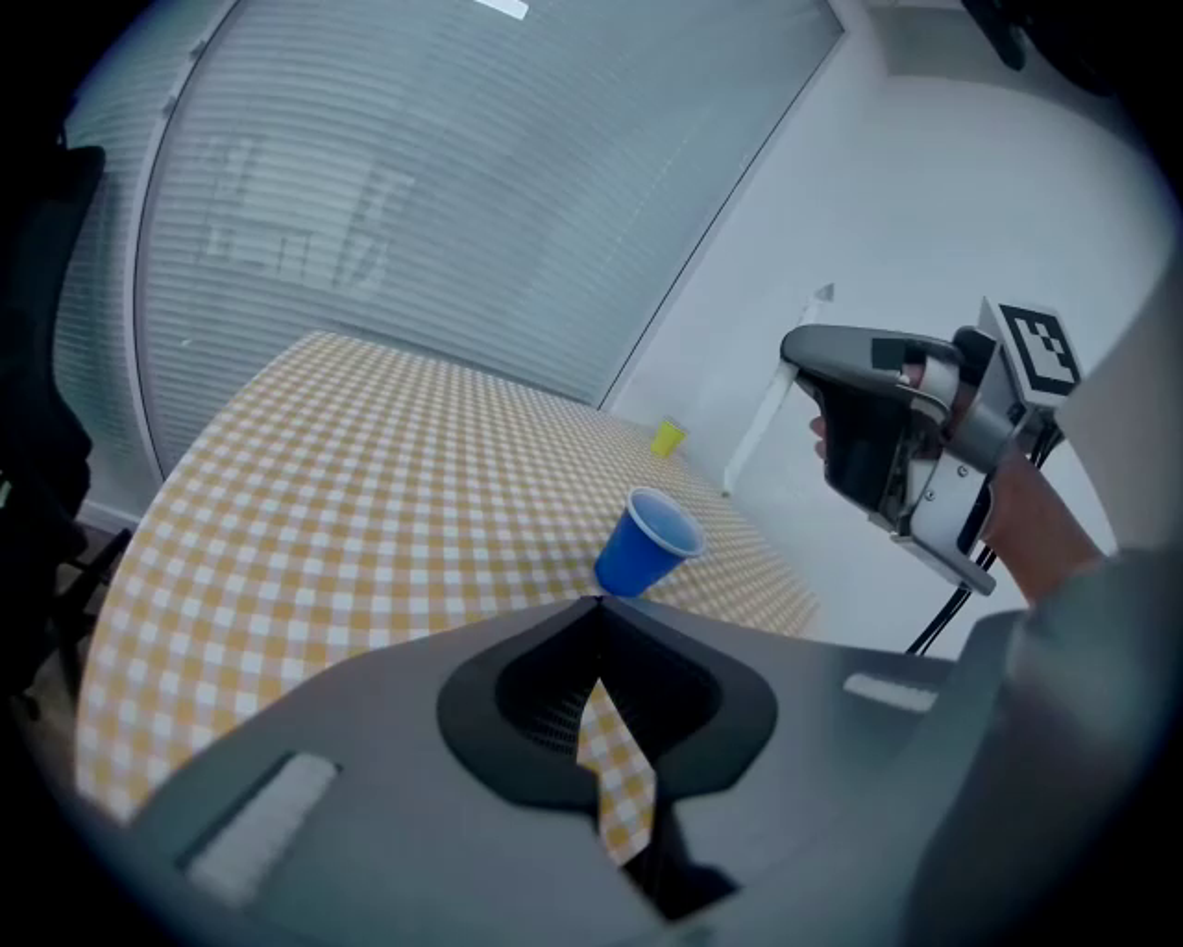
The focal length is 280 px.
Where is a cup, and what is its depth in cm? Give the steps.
Position in the image: (649, 542)
Endpoints: (612, 531), (679, 564)
Size in pixels = √((679 − 612)² + (564 − 531)²) = 75 px
Actual size ≈ 5.4 cm
Depth = focal length × actual size ÷ size in pixels = 280 × 5.4 ÷ 75 = 20.2 cm
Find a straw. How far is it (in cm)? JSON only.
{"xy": [756, 431], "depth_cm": 16.3}
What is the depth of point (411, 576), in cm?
14.7
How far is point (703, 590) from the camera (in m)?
0.282
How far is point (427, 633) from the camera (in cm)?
12.6
